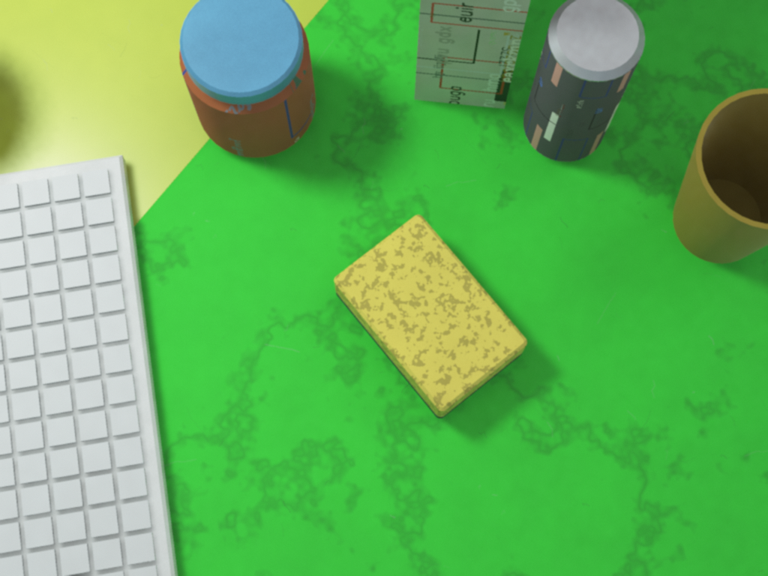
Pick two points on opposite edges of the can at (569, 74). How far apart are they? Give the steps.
Real span ~ 5.1 cm
Edge pixels: (537, 66), (624, 90)
Span in pixels = sqrt((624 - 537)**2 + (90 - 66)**2) = 90 px
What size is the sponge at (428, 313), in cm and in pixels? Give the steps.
Real span ~ 10.6 cm
Edge pixels: (374, 247), (485, 383)
Span in pixels = sqrt((485 - 374)**2 + (383 - 247)**2) = 176 px
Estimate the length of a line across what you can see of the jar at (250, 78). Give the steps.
Real span ~ 7.7 cm
Edge pixels: (184, 78), (313, 78)
Span in pixels = 313 - 184 = 129 px
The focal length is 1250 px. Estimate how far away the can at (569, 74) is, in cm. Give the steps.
Depth = focal length * real span / span in pixels = 1250 * 5.1 / 90 = 70.8 cm
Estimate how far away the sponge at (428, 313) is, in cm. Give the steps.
Depth = focal length * real span / span in pixels = 1250 * 10.6 / 176 = 75.3 cm
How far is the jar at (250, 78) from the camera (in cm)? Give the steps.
Depth = focal length * real span / span in pixels = 1250 * 7.7 / 129 = 74.6 cm
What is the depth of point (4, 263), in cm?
76.9
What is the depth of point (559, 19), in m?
0.68
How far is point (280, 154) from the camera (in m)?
0.81
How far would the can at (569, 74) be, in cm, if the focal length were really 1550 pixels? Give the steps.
Depth = focal length * real span / span in pixels = 1550 * 5.1 / 90 = 87.8 cm
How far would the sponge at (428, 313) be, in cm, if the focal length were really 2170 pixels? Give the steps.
Depth = focal length * real span / span in pixels = 2170 * 10.6 / 176 = 130.7 cm
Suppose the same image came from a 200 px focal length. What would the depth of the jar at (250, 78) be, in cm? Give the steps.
Depth = focal length * real span / span in pixels = 200 * 7.7 / 129 = 11.9 cm
